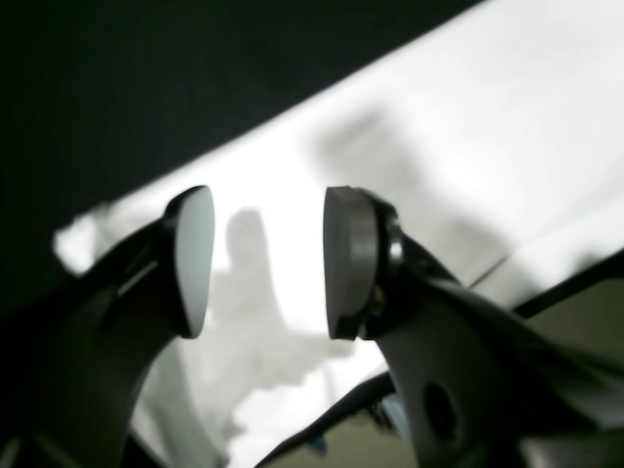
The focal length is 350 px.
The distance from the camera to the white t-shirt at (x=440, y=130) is 24.5 centimetres.
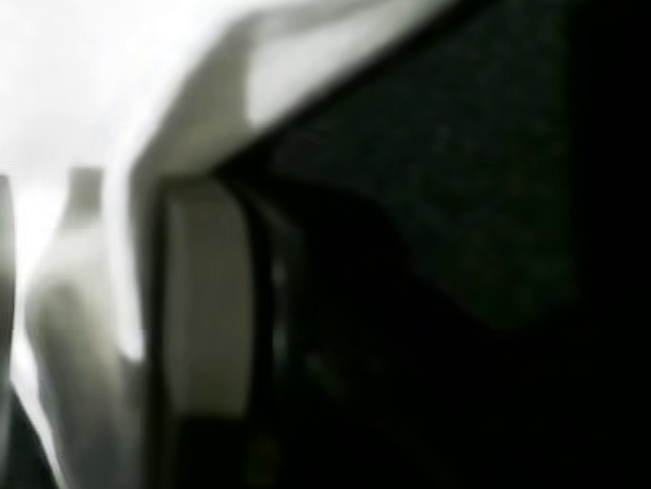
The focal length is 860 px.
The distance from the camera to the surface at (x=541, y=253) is 10.0 centimetres.
